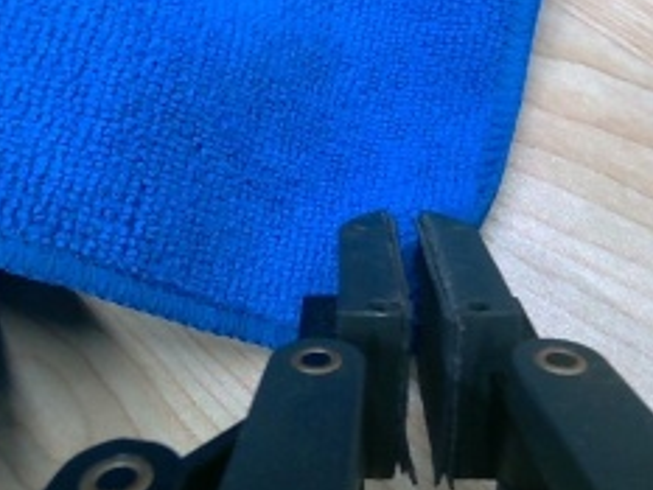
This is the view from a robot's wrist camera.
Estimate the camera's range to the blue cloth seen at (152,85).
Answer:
About 105 mm.
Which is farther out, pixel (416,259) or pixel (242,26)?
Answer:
Pixel (242,26).
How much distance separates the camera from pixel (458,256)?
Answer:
About 84 mm.
